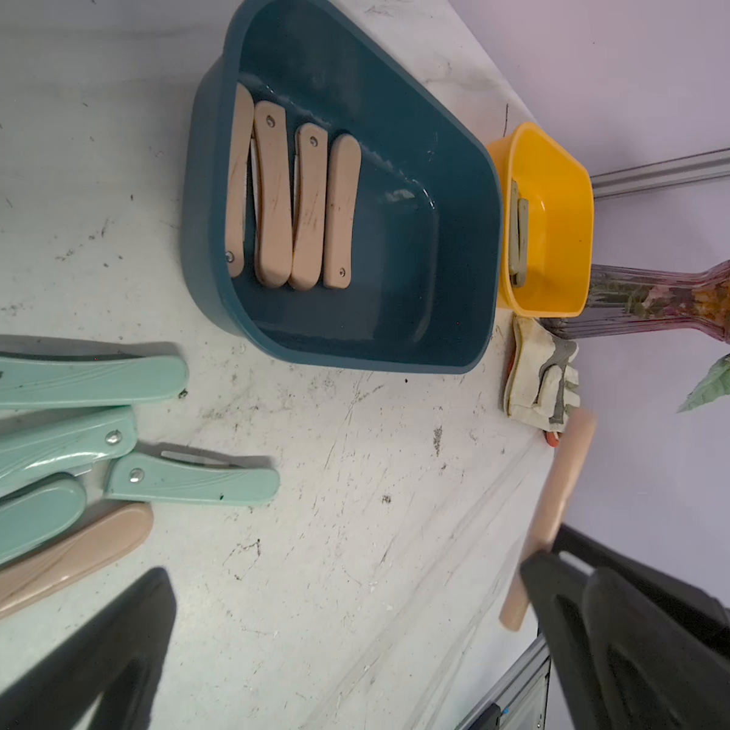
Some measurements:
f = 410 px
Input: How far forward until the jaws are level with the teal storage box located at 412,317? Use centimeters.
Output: 27.6 cm
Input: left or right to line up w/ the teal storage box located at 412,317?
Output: right
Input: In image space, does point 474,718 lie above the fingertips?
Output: no
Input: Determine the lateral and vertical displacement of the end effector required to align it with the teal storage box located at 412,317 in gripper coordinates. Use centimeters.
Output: right by 2.5 cm / down by 4.4 cm
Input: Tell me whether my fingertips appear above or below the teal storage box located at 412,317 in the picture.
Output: below
